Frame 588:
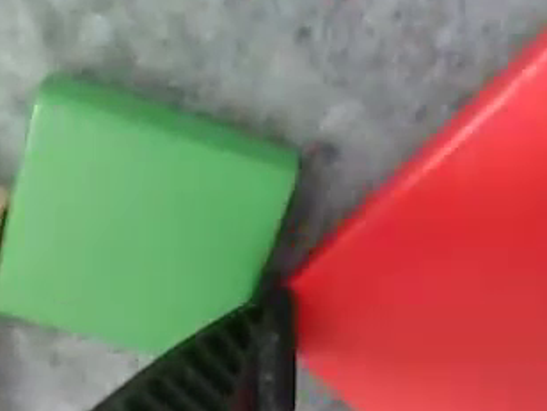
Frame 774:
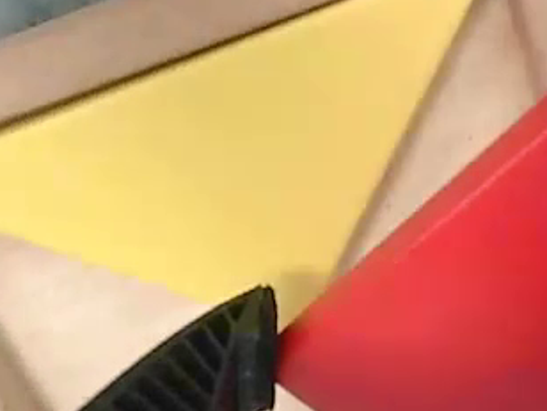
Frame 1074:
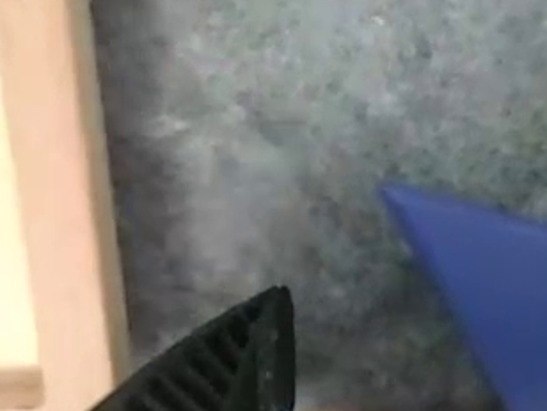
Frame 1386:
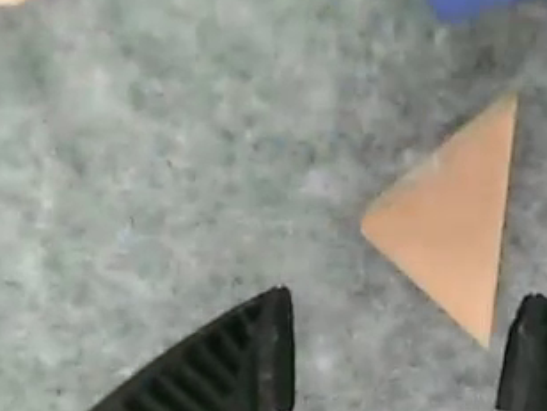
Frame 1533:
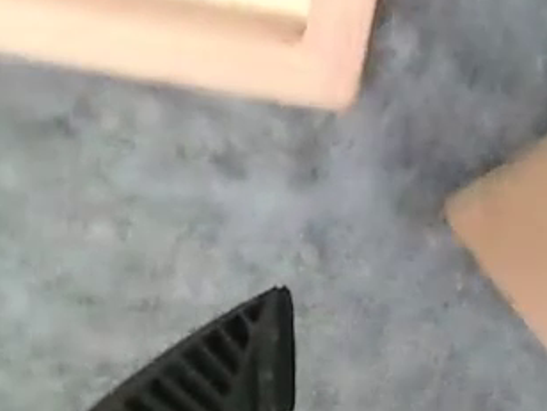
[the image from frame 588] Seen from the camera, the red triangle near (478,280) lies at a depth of 113 mm.
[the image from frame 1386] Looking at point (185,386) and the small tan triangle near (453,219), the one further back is the small tan triangle near (453,219).
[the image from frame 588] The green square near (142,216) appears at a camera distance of 113 mm.
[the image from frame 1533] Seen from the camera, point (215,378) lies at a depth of 109 mm.
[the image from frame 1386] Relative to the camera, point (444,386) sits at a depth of 161 mm.
